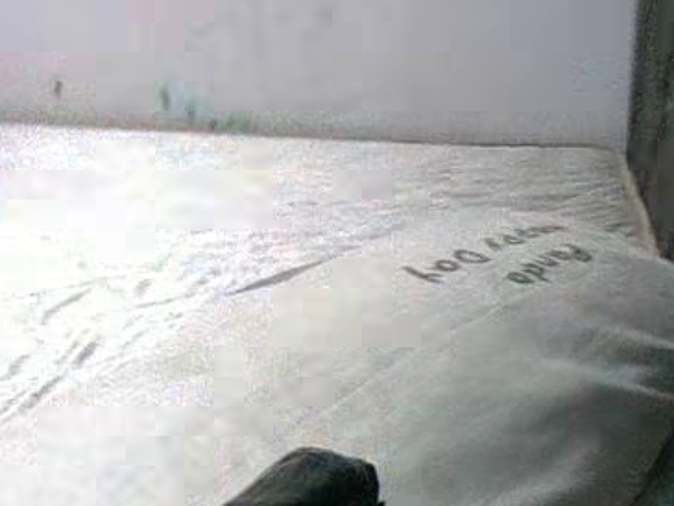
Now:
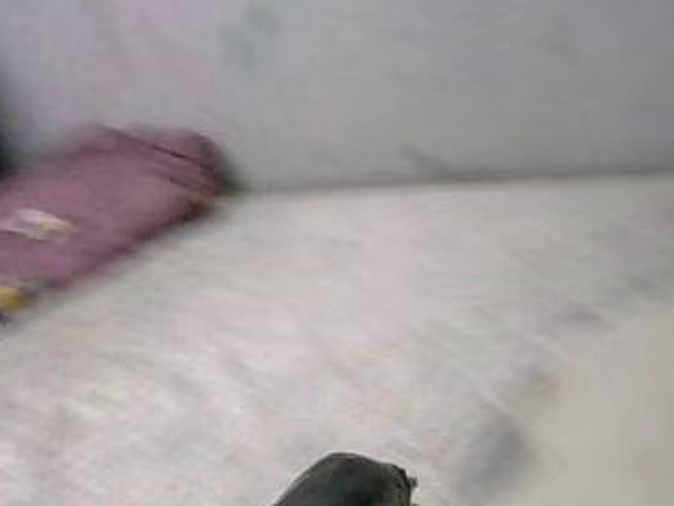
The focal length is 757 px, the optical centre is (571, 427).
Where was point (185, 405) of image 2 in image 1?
out of view
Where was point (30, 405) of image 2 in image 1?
out of view
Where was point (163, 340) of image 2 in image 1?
out of view
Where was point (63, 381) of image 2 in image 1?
out of view
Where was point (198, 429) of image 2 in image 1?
out of view
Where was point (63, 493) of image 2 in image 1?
out of view
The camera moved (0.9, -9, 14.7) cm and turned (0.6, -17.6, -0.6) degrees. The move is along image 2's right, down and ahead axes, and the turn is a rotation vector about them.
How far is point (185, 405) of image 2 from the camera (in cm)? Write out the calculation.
Match in image 1: out of view, so can't triangulate
Depth ~ 78.2 cm
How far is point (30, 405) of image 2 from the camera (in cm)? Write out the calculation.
Match in image 1: out of view, so can't triangulate
Depth ~ 82.7 cm
